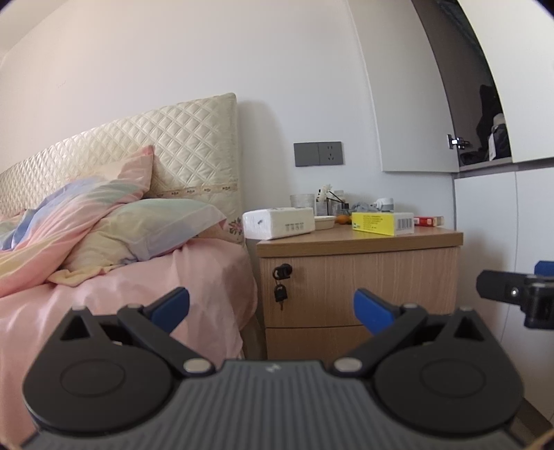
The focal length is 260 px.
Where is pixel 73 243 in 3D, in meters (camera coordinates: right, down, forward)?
(-0.335, 0.022, 0.328)

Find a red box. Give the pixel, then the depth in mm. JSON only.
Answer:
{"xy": [428, 221], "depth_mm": 534}

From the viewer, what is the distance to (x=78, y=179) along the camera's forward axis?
2.265ft

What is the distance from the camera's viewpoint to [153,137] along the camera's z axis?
2.557 feet

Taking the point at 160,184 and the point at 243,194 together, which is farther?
the point at 243,194

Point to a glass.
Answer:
(302, 200)

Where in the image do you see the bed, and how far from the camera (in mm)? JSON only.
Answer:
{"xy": [121, 277], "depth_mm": 294}

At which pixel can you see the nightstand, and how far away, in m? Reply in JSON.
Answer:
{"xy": [360, 277], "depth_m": 0.447}

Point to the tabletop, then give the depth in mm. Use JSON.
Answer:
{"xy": [364, 239], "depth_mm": 433}

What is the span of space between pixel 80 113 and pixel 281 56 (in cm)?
101.9

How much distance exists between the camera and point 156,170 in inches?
30.65

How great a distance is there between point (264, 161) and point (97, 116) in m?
0.859

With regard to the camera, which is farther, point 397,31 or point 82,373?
point 397,31

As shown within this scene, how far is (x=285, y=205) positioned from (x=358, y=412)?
87.5 cm

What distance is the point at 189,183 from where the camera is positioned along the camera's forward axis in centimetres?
77.1

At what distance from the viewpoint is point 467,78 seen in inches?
29.47

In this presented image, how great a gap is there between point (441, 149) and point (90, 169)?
54.22 inches

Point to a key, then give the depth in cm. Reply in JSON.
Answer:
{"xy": [281, 294], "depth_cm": 44.7}

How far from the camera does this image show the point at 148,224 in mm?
451

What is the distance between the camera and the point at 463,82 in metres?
0.757

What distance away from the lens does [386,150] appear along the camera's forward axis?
0.844m

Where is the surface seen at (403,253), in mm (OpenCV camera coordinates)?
(236, 42, 429)
